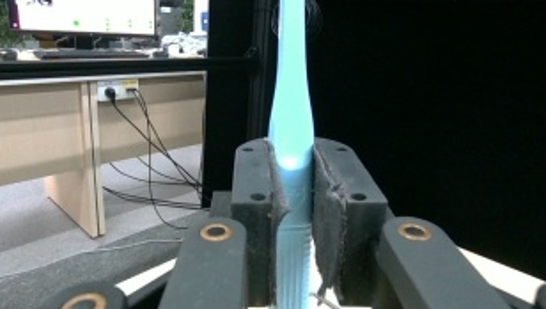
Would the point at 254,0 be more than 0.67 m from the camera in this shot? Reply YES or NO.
YES
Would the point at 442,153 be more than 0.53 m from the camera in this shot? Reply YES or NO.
YES
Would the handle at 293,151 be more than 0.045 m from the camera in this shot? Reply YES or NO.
YES
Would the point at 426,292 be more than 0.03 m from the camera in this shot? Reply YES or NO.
YES
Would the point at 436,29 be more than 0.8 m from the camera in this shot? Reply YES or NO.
YES
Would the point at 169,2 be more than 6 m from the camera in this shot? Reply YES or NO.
NO
